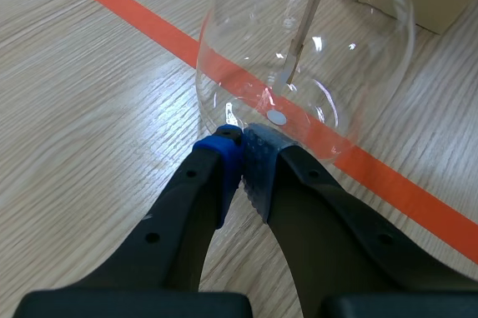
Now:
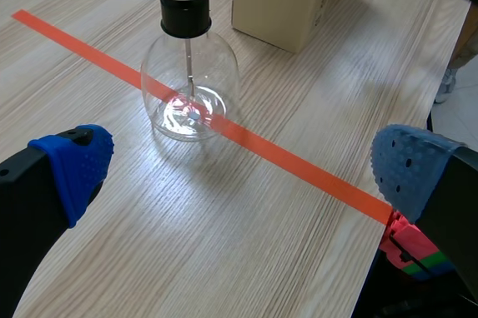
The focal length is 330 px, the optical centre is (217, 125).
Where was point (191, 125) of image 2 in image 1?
hidden
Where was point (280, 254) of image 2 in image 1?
out of view
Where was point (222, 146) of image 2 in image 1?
hidden
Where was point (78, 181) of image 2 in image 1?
on the gripper
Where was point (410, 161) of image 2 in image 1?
on the gripper
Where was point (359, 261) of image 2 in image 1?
out of view
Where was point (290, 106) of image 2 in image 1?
[444, 123]
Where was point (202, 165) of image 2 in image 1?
hidden
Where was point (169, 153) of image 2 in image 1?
hidden
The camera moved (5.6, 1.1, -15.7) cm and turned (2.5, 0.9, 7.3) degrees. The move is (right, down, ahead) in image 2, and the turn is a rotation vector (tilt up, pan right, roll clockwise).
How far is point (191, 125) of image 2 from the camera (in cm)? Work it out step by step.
Match in image 1: hidden, so can't triangulate
Depth ≈ 30.7 cm
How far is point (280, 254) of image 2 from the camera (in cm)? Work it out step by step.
Match in image 1: out of view, so can't triangulate
Depth ≈ 26.9 cm
